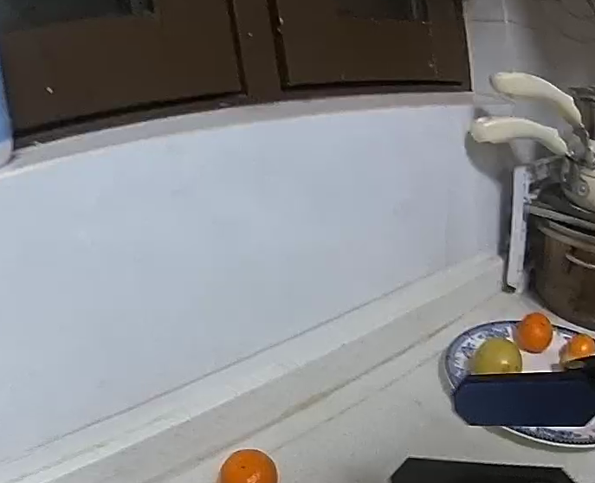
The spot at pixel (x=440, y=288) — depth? 57.1 cm
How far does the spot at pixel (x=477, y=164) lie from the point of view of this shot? 60.1 cm
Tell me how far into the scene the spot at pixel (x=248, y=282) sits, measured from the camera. 39.7 cm
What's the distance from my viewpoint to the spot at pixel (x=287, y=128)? 39.5 cm
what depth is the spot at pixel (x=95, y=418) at 32.6 cm
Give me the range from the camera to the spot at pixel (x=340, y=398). 45.5 cm
